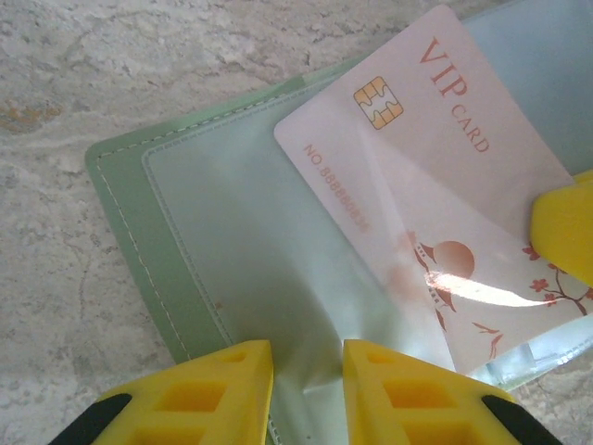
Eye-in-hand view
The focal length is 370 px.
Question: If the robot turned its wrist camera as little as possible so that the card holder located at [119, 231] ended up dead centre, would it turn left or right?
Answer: left

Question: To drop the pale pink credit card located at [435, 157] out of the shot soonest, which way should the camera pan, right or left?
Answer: left

